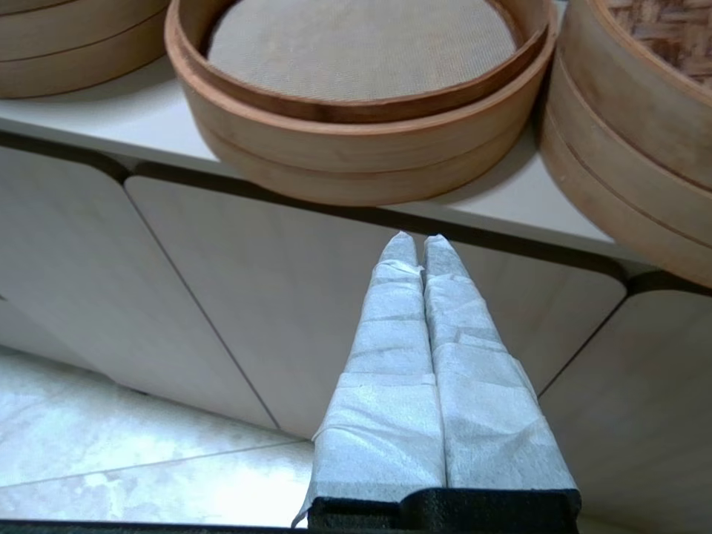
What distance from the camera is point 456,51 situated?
1.173 ft

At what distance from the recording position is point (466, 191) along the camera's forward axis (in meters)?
0.33

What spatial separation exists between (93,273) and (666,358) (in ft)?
2.19

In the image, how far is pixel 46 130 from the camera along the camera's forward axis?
15.65 inches

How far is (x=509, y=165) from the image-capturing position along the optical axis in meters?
0.34

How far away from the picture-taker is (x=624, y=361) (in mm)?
421

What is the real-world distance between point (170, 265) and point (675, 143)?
1.588ft

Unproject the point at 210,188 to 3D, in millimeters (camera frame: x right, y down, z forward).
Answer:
(-117, -64, 395)

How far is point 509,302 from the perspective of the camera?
0.39 m

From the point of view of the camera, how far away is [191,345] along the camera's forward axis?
2.606 ft

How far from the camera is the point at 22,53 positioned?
0.38 metres

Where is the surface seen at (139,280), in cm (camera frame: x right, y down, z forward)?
(-27.2, 1.8, 61.8)

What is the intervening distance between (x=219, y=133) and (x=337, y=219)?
103mm

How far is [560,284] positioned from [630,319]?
6.8cm

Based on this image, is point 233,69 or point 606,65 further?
point 233,69

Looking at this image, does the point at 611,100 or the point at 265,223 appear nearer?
the point at 611,100

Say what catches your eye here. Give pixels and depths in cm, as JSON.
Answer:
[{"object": "steamer", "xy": [358, 102], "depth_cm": 27.2}]

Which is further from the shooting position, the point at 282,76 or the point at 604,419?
the point at 604,419
